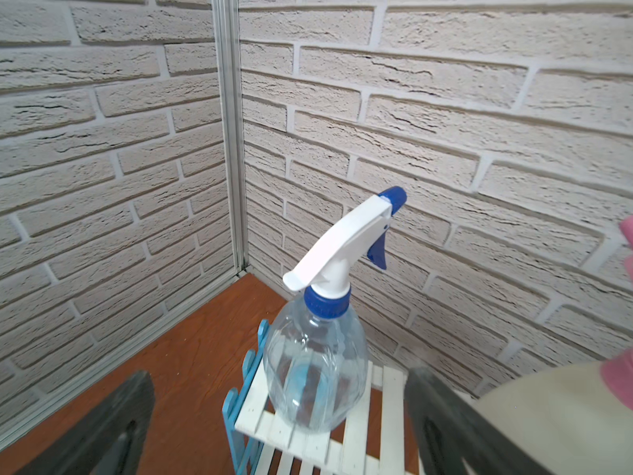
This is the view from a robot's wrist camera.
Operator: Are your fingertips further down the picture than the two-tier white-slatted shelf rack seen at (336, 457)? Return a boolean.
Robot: False.
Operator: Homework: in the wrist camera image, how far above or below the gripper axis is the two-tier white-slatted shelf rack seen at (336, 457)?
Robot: In the tool frame, the up-or-down offset from the tool line to the two-tier white-slatted shelf rack is 17.2 cm down.
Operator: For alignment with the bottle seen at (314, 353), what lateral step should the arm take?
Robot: Lining my fingers up with the bottle seen at (314, 353) takes a sideways move of 2.3 cm right.
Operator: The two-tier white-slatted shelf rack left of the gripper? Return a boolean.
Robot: false
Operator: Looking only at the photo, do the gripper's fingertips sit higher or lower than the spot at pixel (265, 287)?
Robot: In the photo, the gripper's fingertips appear lower than the spot at pixel (265, 287).
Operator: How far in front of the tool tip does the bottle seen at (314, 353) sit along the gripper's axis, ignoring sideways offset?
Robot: Looking down the gripper's axis, the fingertips are behind the bottle seen at (314, 353) by 7.4 cm.
